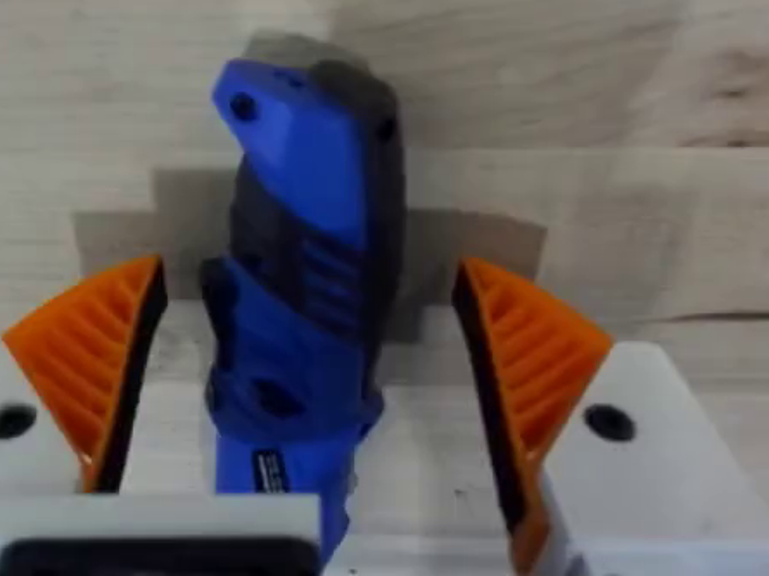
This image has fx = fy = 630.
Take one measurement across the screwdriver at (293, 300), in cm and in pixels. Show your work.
Actual size: about 5.9 cm
Opposite edges: (203, 295), (391, 306)
Size in the image = sqrt((391 - 203)^2 + (306 - 295)^2) = 188 px
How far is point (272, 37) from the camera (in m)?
0.173
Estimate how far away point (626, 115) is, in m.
0.180
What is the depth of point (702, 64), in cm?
17.2
